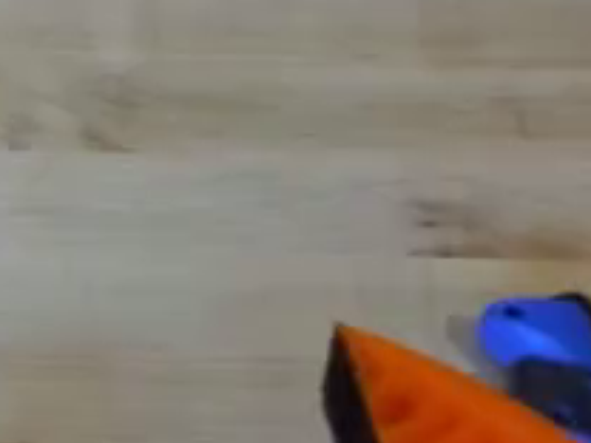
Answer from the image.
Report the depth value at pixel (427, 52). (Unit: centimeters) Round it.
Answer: 50 cm
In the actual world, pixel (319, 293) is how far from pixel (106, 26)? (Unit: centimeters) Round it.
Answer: 16 cm
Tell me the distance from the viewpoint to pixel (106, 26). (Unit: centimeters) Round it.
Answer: 48 cm
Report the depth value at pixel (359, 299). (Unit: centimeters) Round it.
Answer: 44 cm
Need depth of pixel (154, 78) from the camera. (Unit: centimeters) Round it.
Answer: 47 cm
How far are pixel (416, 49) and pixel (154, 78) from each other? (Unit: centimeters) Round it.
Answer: 12 cm
